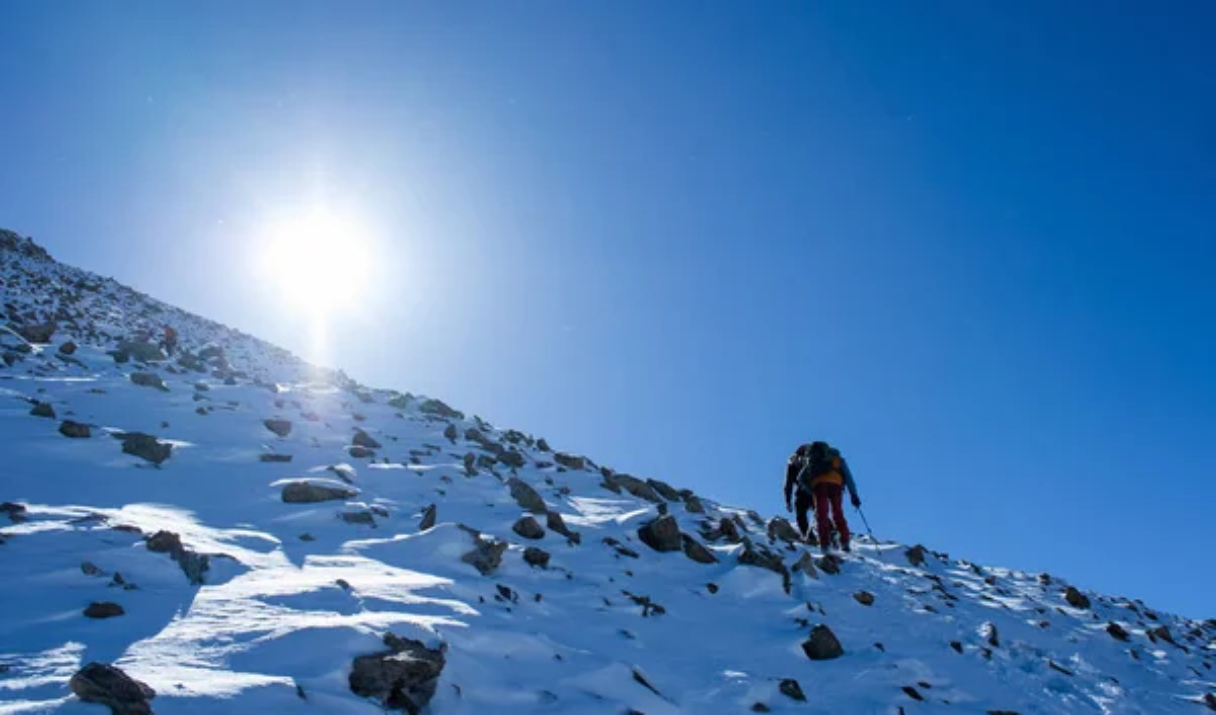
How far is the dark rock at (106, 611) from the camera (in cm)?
482.4
